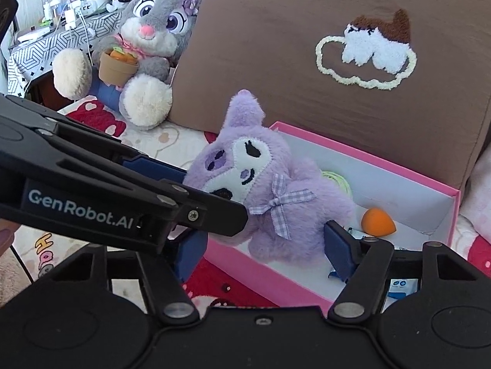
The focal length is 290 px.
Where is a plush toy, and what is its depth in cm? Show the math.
Location: (265, 187)
Opposite edges: (211, 143), (318, 257)
Apparent size = sqrt((318 - 211)**2 + (257 - 143)**2) = 156 px
True size ~ 9.3 cm
Distance from the camera = focal length * true size / apparent size = 290 * 9.3 / 156 = 17.3 cm
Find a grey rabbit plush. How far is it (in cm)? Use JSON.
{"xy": [141, 40], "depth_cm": 58.1}
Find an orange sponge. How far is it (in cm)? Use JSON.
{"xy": [377, 221], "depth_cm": 38.1}
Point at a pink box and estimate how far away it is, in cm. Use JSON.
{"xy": [407, 199], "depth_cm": 36.9}
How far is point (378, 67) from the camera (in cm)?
35.4
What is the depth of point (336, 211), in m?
0.148
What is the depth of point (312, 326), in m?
0.052
